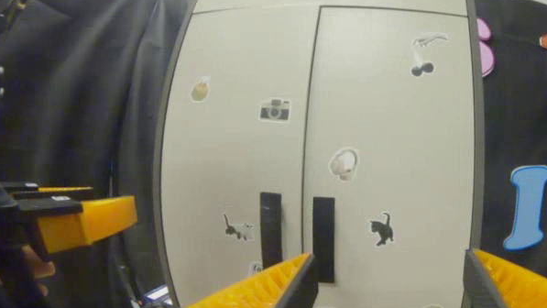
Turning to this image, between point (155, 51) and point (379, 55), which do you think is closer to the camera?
point (379, 55)

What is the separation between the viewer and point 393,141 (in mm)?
380

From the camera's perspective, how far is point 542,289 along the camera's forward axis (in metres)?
0.066

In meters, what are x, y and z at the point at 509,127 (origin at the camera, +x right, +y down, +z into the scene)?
(0.647, -0.077, 0.618)

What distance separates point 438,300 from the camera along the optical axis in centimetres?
35.9

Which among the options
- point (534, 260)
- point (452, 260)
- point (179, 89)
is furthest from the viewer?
point (534, 260)

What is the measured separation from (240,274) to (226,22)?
459mm

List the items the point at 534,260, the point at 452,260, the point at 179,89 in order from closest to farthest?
the point at 452,260 < the point at 179,89 < the point at 534,260

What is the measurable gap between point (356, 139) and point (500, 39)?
68.9 cm

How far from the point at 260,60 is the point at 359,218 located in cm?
30.3

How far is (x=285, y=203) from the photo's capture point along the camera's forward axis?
0.410 meters

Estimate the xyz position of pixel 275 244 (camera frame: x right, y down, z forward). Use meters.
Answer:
(-0.005, 0.145, 0.409)

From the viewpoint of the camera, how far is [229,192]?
0.434 metres

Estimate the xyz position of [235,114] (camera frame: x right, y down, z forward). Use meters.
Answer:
(-0.060, -0.065, 0.439)

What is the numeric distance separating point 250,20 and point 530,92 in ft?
2.638

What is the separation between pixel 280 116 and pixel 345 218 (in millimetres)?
186

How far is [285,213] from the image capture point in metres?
0.410

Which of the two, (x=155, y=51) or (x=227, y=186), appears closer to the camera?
(x=227, y=186)

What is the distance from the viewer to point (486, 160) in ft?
2.099

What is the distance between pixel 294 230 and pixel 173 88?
317mm

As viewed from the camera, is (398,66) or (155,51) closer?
(398,66)

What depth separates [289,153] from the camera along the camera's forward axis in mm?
413

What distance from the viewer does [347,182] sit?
1.285 ft
